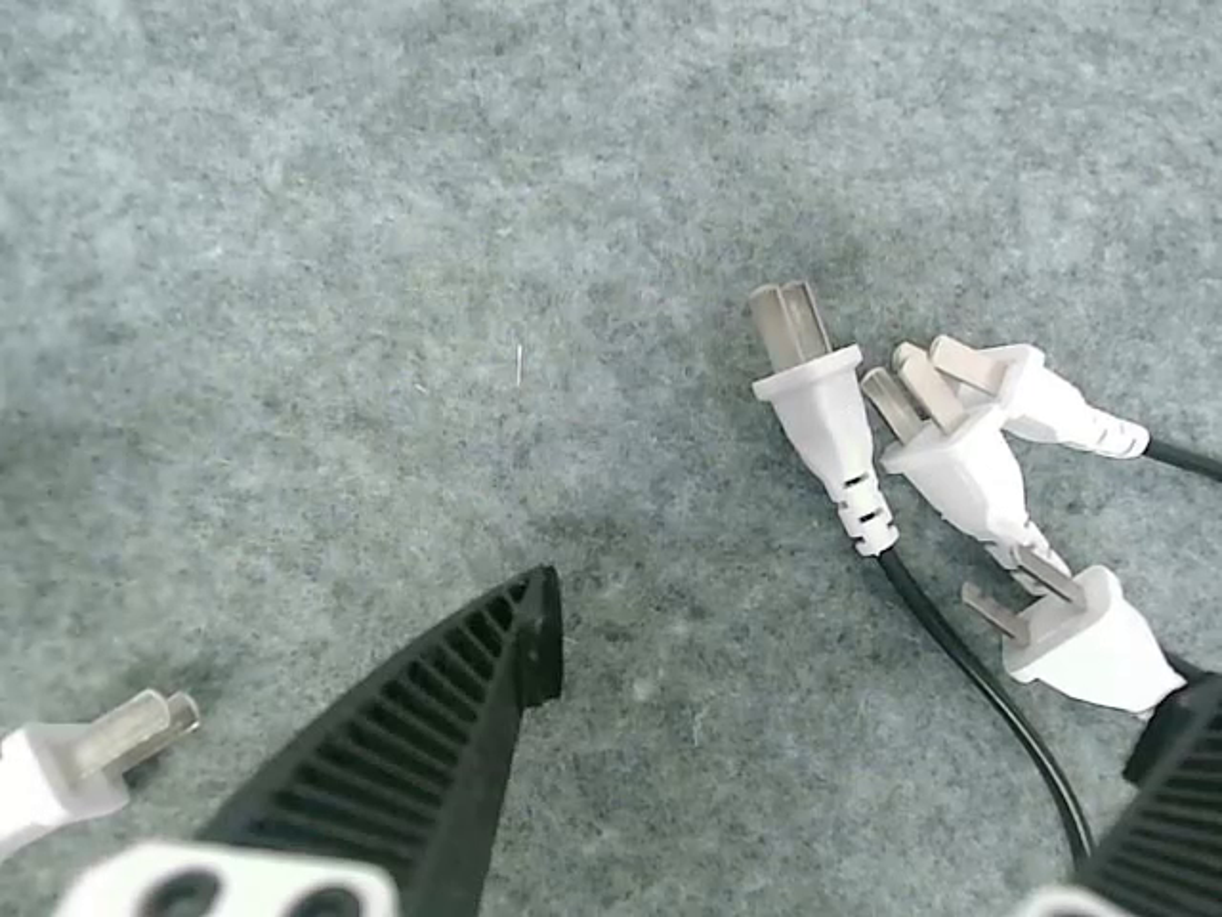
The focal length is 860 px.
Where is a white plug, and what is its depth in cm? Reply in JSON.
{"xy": [62, 772], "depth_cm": 12.3}
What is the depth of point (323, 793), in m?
0.087
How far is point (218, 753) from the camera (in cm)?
14.3
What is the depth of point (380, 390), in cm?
16.2
